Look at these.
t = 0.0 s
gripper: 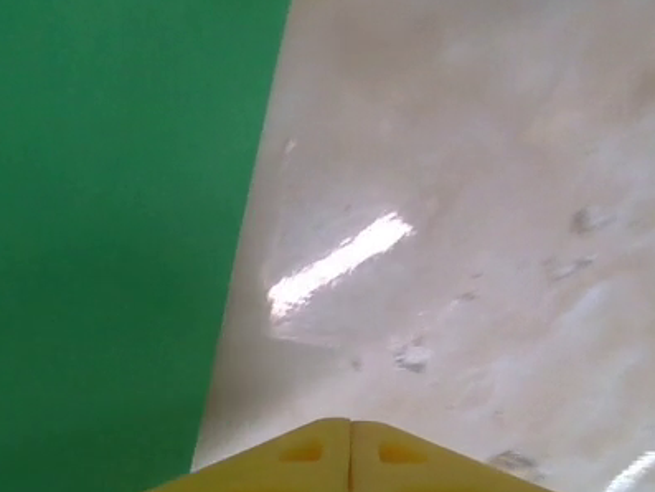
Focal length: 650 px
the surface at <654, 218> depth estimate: 139 millimetres
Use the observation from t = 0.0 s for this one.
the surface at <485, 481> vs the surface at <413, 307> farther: The surface at <413, 307>
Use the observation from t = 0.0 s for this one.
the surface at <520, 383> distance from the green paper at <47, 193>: 97 millimetres
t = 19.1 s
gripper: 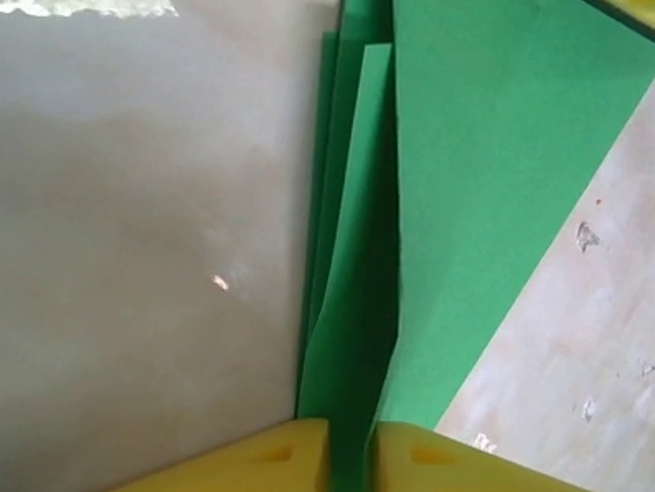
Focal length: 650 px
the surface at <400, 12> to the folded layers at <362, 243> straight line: 30 millimetres
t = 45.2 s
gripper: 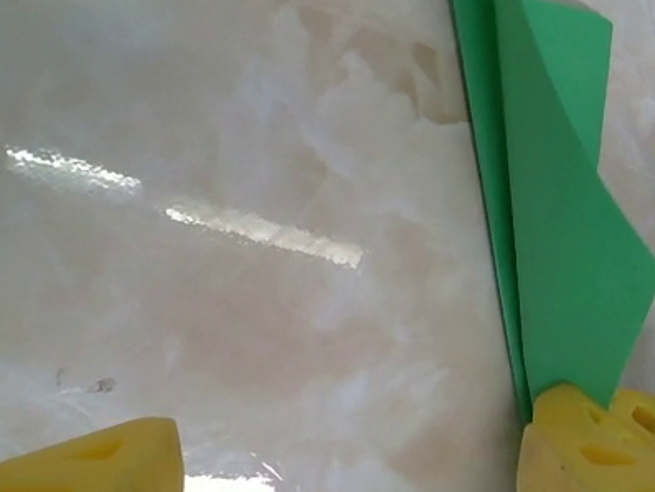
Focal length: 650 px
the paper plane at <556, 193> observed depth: 195 millimetres
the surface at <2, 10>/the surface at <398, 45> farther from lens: The surface at <398, 45>
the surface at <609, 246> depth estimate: 196 millimetres
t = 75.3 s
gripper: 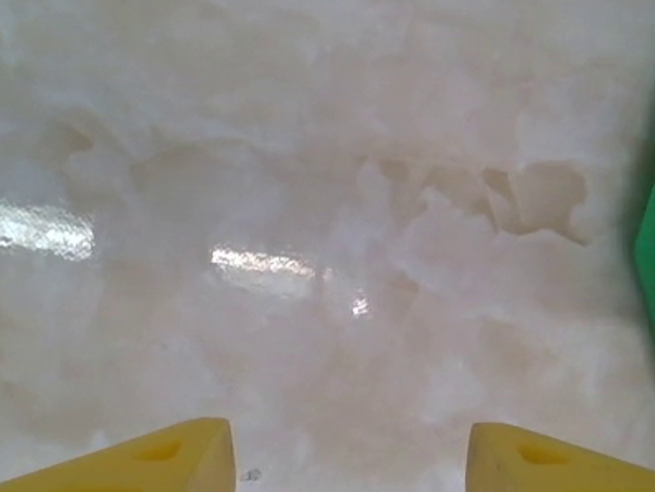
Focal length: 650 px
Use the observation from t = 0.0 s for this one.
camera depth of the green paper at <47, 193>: 90 millimetres
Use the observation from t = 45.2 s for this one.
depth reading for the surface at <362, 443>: 194 millimetres
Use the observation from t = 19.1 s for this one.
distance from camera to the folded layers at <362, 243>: 87 millimetres
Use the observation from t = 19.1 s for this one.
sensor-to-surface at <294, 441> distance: 84 millimetres
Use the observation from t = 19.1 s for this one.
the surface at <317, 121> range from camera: 78 millimetres
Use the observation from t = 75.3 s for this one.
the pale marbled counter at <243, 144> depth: 194 millimetres
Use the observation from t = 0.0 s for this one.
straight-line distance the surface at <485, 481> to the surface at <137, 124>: 65 millimetres
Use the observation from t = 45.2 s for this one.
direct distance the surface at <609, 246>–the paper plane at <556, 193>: 23 millimetres
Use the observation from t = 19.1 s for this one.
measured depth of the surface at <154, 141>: 65 millimetres
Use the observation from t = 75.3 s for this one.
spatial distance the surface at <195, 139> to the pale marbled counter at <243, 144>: 14 millimetres
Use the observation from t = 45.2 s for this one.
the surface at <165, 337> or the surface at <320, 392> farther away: The surface at <320, 392>
